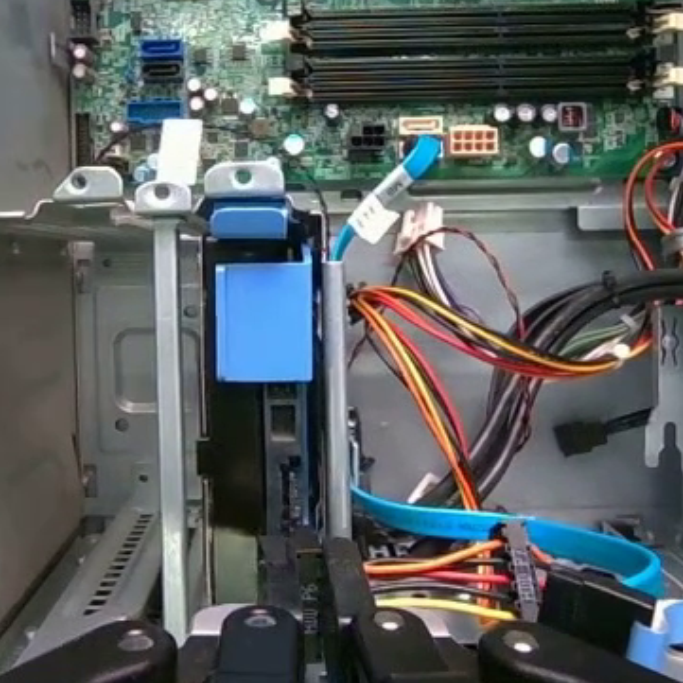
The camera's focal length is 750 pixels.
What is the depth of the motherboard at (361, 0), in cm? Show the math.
Real size ~ 24.3 cm
Opposite edges: (70, 0), (674, 0)
Size in the image = 674 - 70 = 604 px
Depth = focal length * real size / size in the image = 750 * 24.3 / 604 = 30.2 cm
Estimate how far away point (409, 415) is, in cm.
32.1
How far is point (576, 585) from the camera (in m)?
0.121
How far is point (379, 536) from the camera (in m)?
0.220
